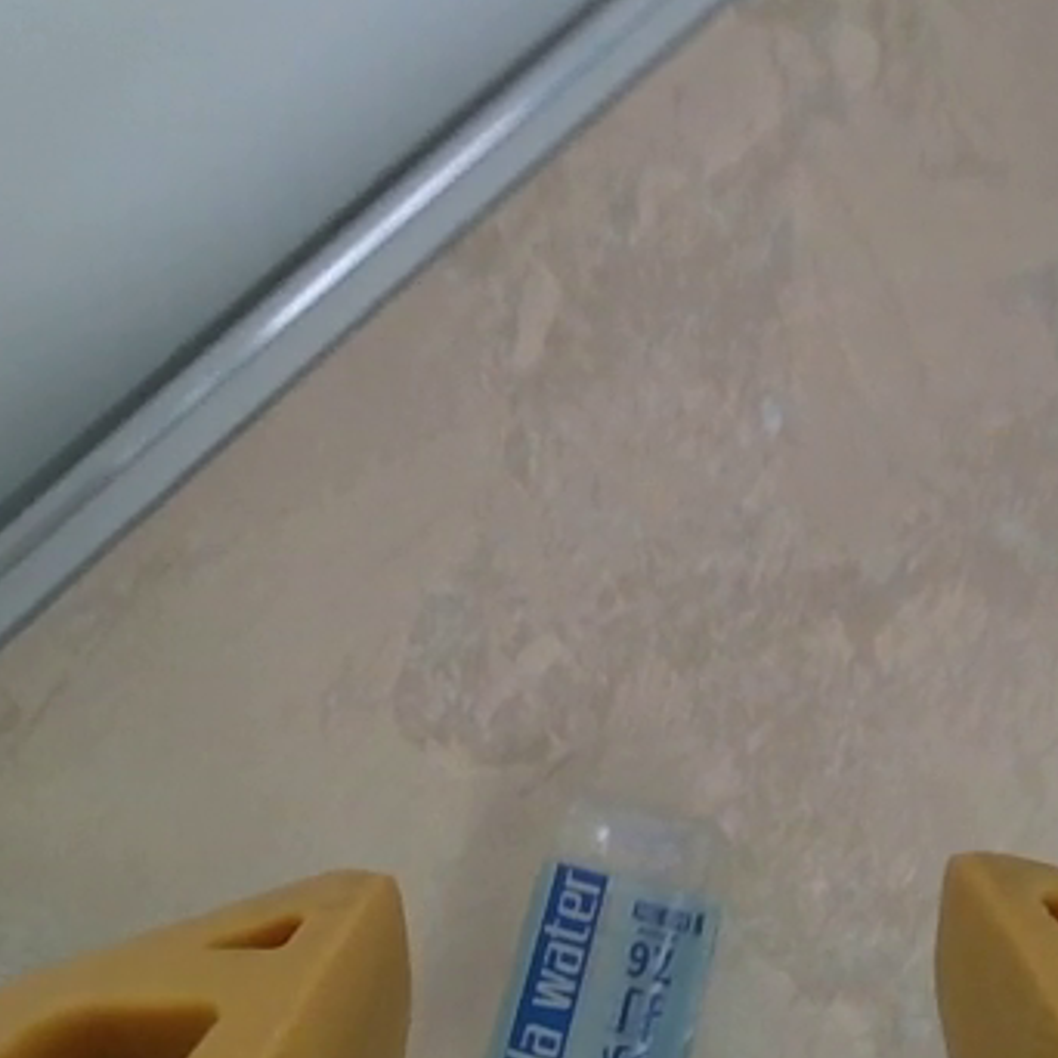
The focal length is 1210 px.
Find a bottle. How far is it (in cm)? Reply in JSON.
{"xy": [592, 1028], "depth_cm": 32.9}
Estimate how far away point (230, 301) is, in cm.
58.2
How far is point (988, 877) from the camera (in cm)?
8.4
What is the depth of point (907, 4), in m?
0.521
